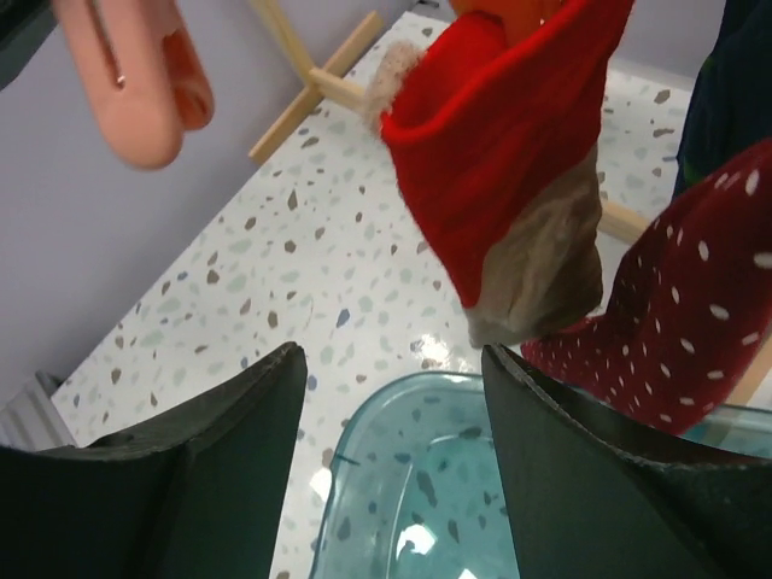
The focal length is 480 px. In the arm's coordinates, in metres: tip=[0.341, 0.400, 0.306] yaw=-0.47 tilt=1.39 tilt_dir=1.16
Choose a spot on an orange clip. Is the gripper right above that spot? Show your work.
Orange clip: at (148, 91)
Where the gripper would land: (501, 478)
Offset right in the picture: about -0.016 m
Offset up in the picture: about 0.018 m
Picture right, in the arm's axes = (cos(yaw), sin(yaw)) = (cos(-0.47), sin(-0.47)) = (0.892, -0.453)
Picture up, in the arm's axes = (-sin(yaw), cos(yaw)) = (0.453, 0.892)
Move = offset right * picture right + offset up * picture up = -0.016 * (0.892, -0.453) + 0.018 * (0.453, 0.892) = (-0.006, 0.023) m
Target = tip + move = (0.341, 0.400) + (-0.006, 0.023) = (0.335, 0.423) m
Length of the move = sqrt((-0.006)^2 + 0.023^2) = 0.024 m
Lined up (within 0.02 m)? 0.024 >= 0.02, so no
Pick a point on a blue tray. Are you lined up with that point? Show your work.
Blue tray: at (416, 512)
Where the gripper would land: (501, 478)
Offset right in the picture: about -0.073 m
Offset up in the picture: about -0.024 m
Picture right, in the arm's axes = (cos(yaw), sin(yaw)) = (cos(-0.47), sin(-0.47)) = (0.892, -0.453)
Picture up, in the arm's axes = (-sin(yaw), cos(yaw)) = (0.453, 0.892)
Move = offset right * picture right + offset up * picture up = -0.073 * (0.892, -0.453) + (-0.024) * (0.453, 0.892) = (-0.076, 0.012) m
Target = tip + move = (0.341, 0.400) + (-0.076, 0.012) = (0.265, 0.412) m
Length of the move = sqrt((-0.076)^2 + 0.012^2) = 0.077 m
Lined up (within 0.02 m)? 0.077 >= 0.02, so no
